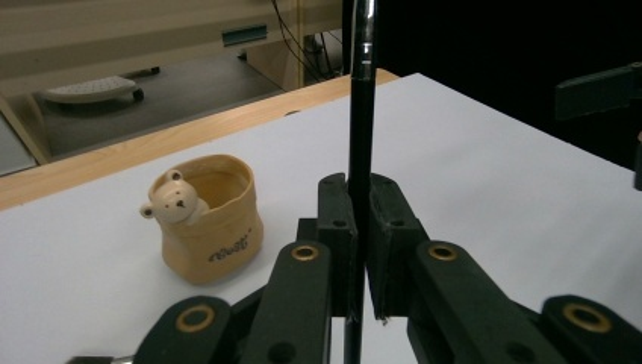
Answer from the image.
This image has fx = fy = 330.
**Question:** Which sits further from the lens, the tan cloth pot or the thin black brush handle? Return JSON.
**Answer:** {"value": "tan cloth pot"}

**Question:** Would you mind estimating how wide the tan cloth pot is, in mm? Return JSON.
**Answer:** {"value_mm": 78}

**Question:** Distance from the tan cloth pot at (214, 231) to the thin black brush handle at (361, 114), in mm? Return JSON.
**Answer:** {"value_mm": 182}

